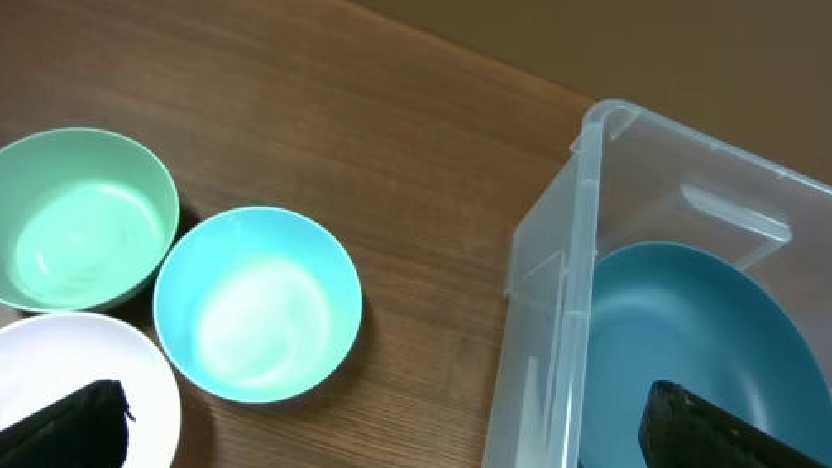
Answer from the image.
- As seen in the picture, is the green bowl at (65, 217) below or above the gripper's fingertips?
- Above.
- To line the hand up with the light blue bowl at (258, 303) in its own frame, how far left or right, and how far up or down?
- 8.7 centimetres to the left / 13.8 centimetres down.
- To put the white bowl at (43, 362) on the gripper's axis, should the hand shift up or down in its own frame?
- Down.
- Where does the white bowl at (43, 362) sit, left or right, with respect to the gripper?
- Left.
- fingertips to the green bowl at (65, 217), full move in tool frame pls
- 21.6 centimetres to the left / 8.3 centimetres down / 24.8 centimetres forward.
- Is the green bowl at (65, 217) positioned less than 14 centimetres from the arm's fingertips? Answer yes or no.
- No.
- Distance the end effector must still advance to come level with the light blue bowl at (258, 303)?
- 22.8 centimetres.
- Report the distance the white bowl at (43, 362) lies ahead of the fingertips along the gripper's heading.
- 16.2 centimetres.
